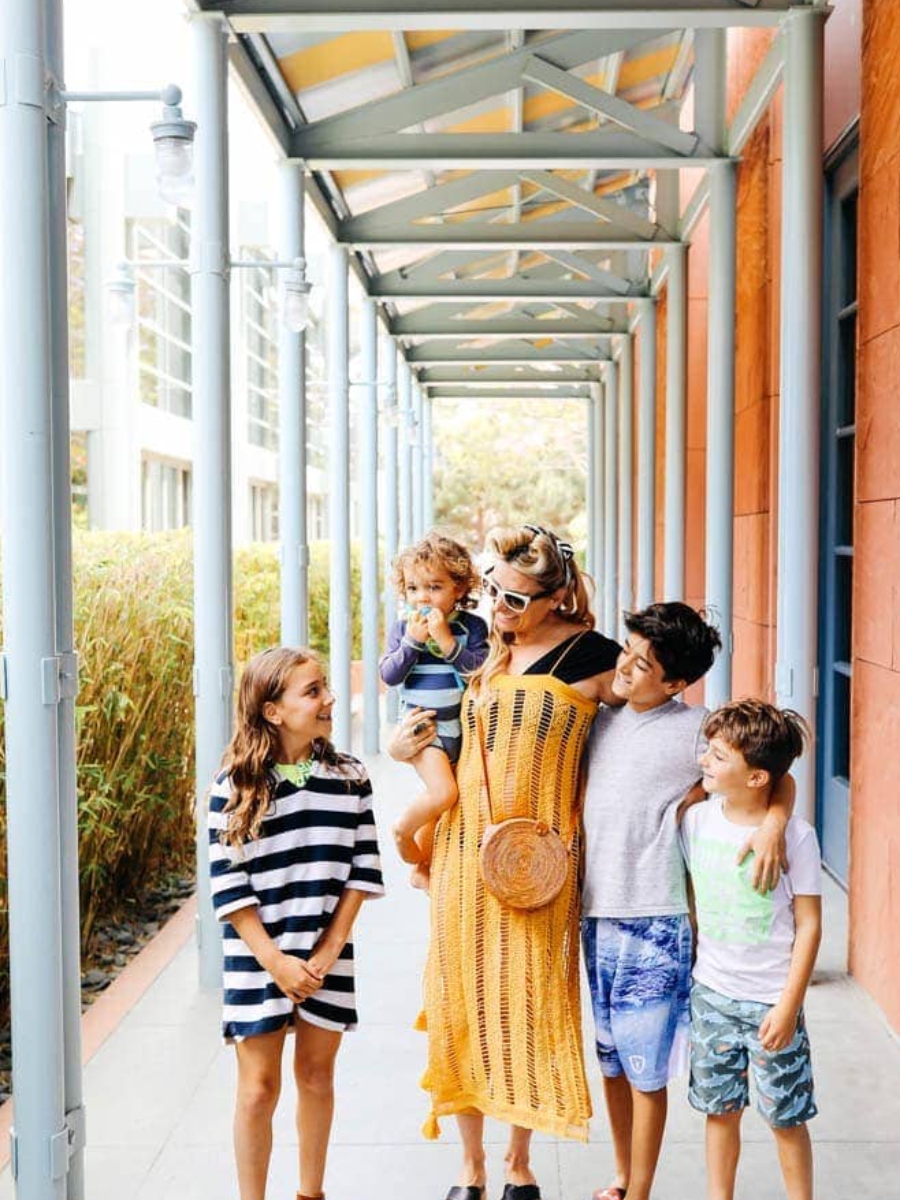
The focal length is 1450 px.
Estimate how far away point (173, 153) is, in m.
3.645
